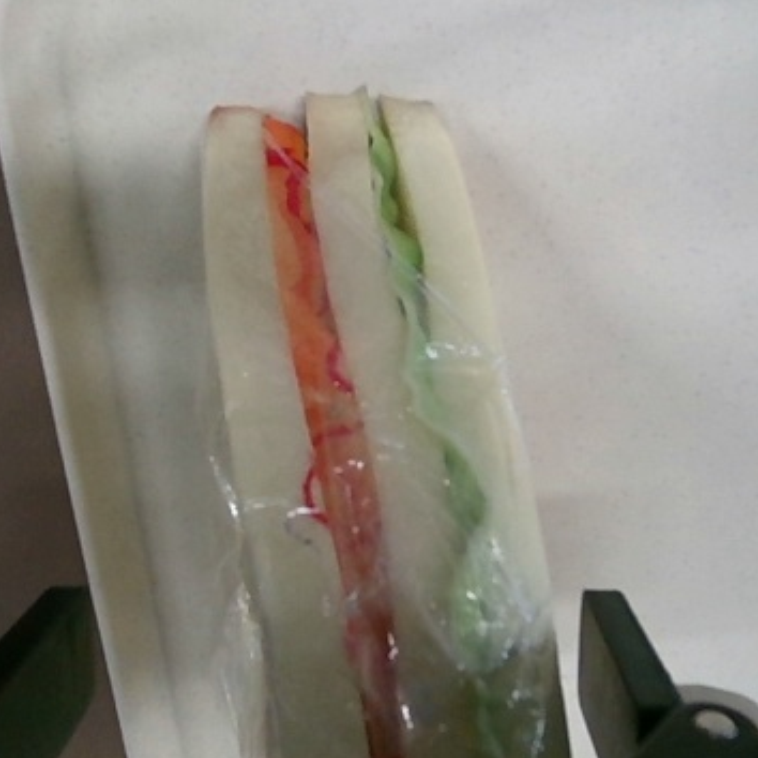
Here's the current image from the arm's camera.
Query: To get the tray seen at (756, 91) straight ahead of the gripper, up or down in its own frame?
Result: up
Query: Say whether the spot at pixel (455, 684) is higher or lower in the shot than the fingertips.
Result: lower
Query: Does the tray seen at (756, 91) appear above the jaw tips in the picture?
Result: yes
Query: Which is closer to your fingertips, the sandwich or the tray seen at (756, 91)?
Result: the sandwich
